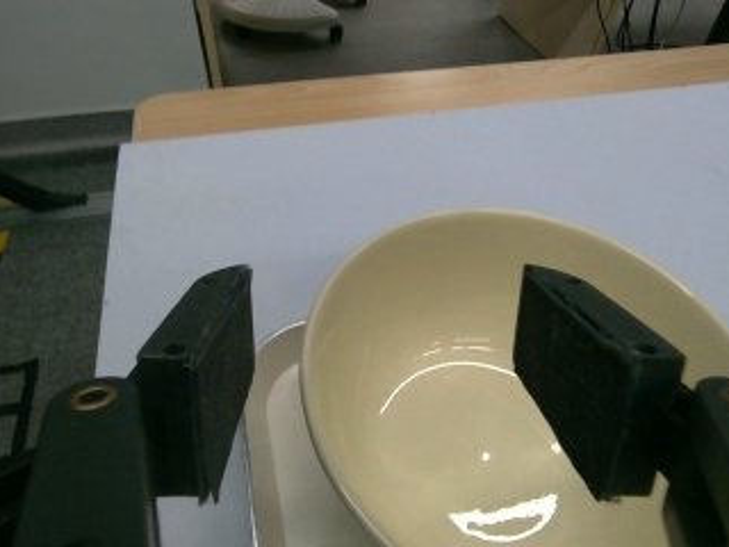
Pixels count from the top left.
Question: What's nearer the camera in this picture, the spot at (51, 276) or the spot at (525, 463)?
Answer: the spot at (525, 463)

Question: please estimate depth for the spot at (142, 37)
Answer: 1138mm

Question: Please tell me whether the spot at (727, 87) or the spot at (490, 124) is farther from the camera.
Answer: the spot at (727, 87)

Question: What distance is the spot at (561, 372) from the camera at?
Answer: 89mm

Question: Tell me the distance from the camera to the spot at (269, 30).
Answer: 1717mm

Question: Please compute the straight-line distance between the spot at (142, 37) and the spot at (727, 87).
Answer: 1176mm

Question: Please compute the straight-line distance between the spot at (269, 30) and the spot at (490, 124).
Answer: 1632mm

